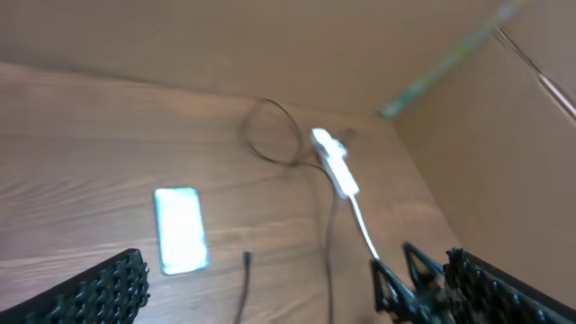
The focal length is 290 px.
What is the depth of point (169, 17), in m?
0.567
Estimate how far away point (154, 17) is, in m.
0.559
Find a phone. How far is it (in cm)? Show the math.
Location: (180, 229)
Edges: (174, 187), (187, 272)
Size in the image = √((187 - 174)² + (272 - 187)²) = 86 px
Actual size ≈ 15.9 cm
Depth = focal length · actual size / size in the image = 290 · 15.9 / 86 = 53.6 cm
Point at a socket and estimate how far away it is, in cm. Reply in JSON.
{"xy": [335, 162], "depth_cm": 82.0}
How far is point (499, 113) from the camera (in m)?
0.881
